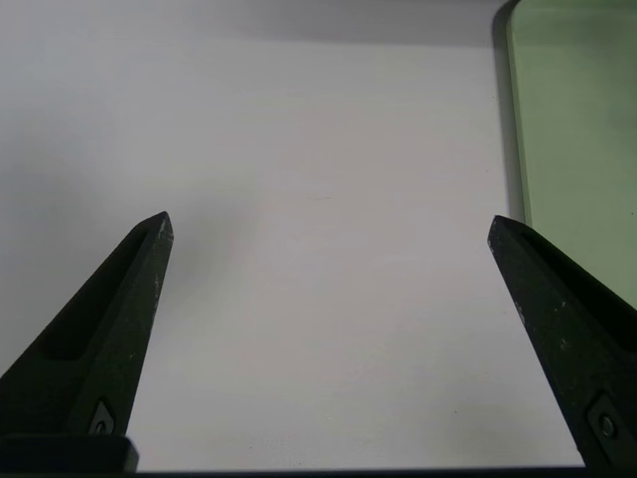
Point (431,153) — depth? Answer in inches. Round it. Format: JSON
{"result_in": 13}
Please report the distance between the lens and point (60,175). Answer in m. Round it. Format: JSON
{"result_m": 0.30}
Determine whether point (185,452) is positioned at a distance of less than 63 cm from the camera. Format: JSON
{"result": true}
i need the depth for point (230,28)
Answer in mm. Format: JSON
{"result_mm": 334}
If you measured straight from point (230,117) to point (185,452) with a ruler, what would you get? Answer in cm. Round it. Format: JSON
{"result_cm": 23}
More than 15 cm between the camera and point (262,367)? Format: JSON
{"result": true}
